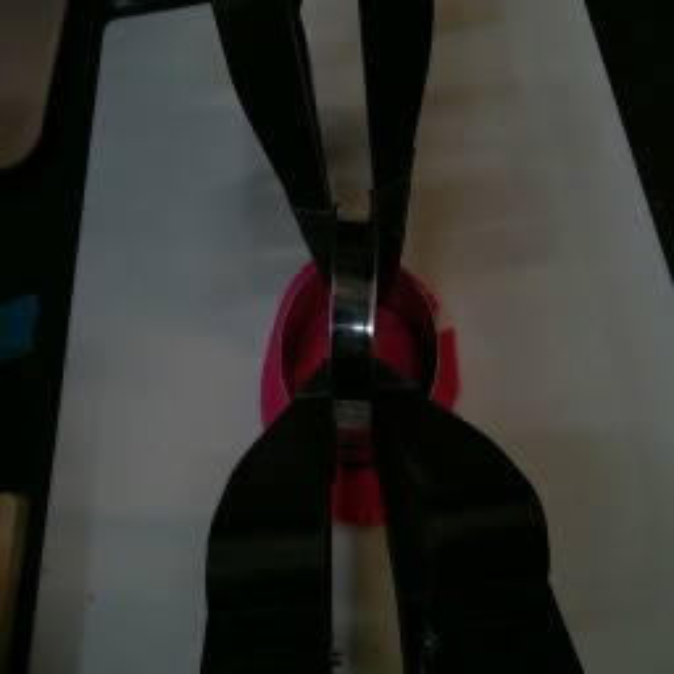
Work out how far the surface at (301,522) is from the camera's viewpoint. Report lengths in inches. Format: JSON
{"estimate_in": 2.9}

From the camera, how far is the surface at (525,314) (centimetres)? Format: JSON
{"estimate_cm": 16.5}

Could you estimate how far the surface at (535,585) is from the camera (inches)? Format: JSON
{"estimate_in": 2.8}

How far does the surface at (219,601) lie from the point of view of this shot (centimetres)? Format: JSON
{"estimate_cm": 7.0}

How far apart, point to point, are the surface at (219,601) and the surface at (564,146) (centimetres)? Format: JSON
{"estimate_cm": 18.9}

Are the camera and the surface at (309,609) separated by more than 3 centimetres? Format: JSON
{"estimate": true}

